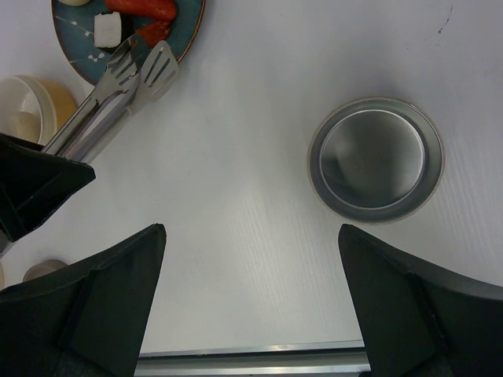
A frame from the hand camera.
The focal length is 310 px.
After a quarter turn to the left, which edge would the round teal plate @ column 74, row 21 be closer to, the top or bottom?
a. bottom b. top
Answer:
a
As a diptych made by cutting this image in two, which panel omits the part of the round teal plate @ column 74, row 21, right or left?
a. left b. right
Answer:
b
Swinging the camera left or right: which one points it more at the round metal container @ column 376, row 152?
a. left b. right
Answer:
b
